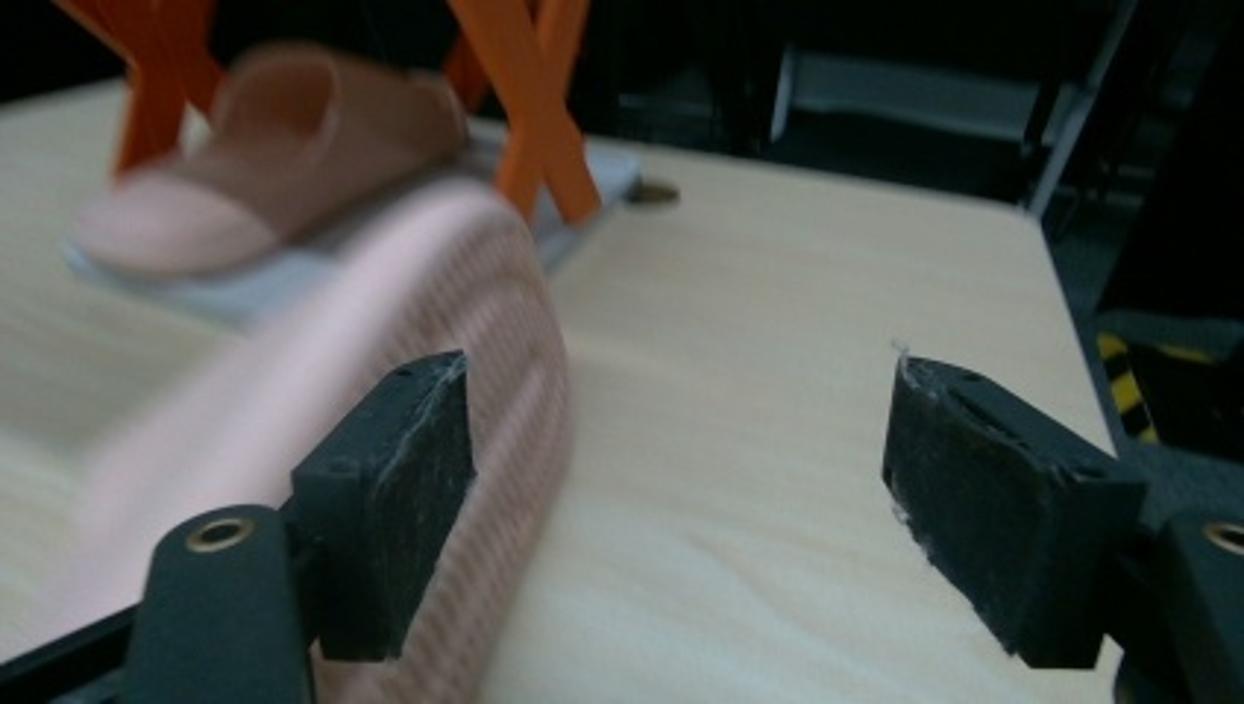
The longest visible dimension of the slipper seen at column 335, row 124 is twenty-one centimetres.
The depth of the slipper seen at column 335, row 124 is thirty-five centimetres.
